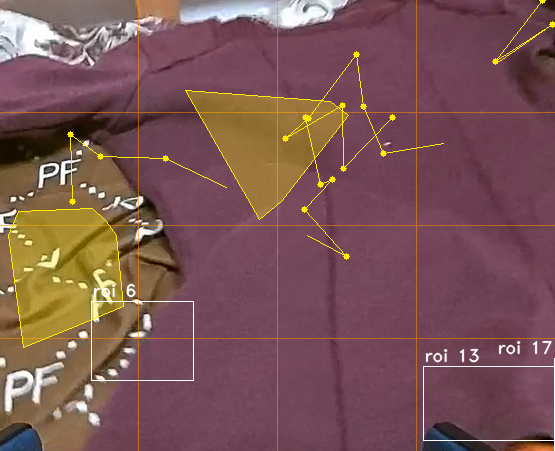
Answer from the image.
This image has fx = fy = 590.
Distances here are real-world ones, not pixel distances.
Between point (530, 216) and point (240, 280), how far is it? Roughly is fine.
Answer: 196 mm.
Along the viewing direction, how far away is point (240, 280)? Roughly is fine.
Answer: 307 mm.
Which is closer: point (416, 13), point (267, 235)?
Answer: Point (267, 235).
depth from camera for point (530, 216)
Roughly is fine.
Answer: 360 mm.
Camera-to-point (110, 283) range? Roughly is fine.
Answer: 318 mm.
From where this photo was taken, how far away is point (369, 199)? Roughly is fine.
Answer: 370 mm.
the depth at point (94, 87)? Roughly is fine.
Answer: 421 mm.
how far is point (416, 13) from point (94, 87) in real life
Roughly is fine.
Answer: 288 mm.
